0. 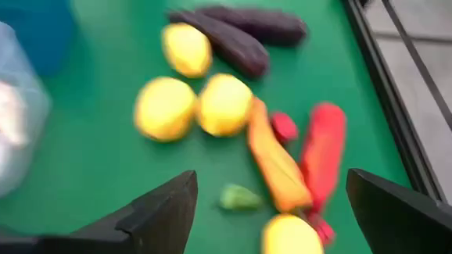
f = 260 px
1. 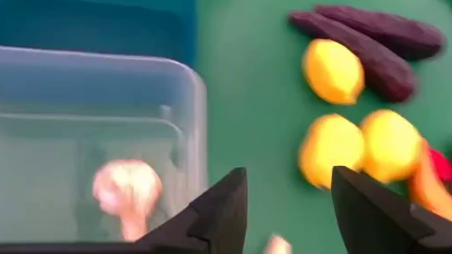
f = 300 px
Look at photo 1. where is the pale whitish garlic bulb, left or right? left
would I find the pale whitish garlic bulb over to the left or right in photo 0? left
